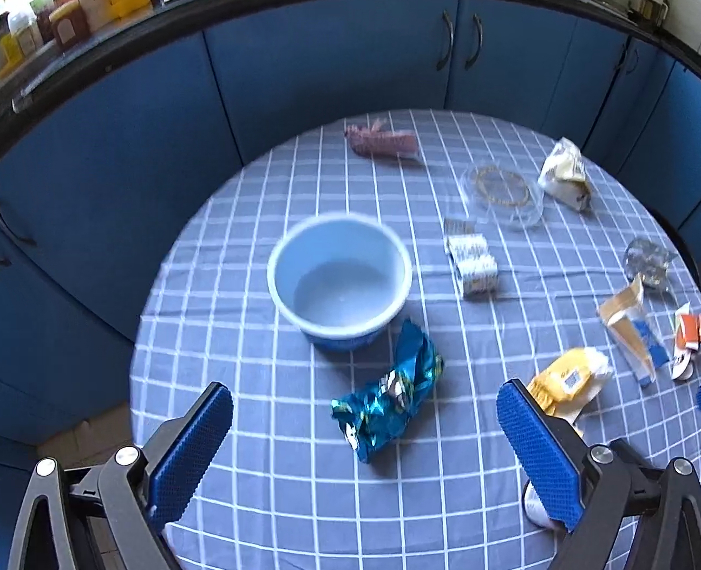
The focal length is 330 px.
Q: I want to know how far the white printed wrapper seen at x=472, y=263 is from the camera.
A: around 23.4 centimeters
Q: Is it the surface at x=348, y=409 or the blue bowl seen at x=339, y=282 that's closer to the camera?
A: the surface at x=348, y=409
Q: The blue checked cloth seen at x=312, y=518 or the surface at x=234, y=50: which one is farther away from the camera?
A: the surface at x=234, y=50
Q: Tell me the distance between the crumpled teal foil wrapper seen at x=391, y=396 and the pink wrapper seen at x=380, y=138.
A: around 23.9 centimeters
Q: Say the depth of the pink wrapper seen at x=380, y=138.
A: around 30.4 centimeters
Q: Find the distance between the blue checked cloth seen at x=312, y=518 and the white printed wrapper seen at x=472, y=263.
A: around 20.6 centimeters
Q: distance camera the cream wrapper seen at x=564, y=174
A: around 27.7 centimeters
Q: Which one is closer to the lens, the crumpled teal foil wrapper seen at x=391, y=396 or the surface at x=462, y=50, in this image?
A: the crumpled teal foil wrapper seen at x=391, y=396
